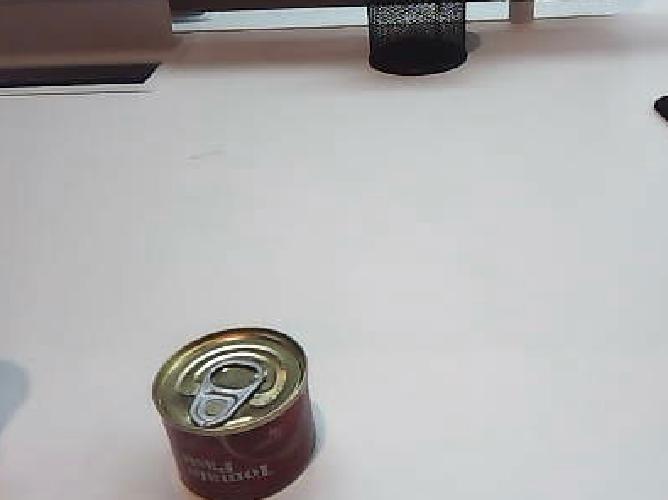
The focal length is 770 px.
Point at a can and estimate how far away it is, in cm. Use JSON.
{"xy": [229, 391], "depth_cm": 26.9}
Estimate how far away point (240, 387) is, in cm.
27.2
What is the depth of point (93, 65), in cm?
68.2
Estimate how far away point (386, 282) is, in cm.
38.2
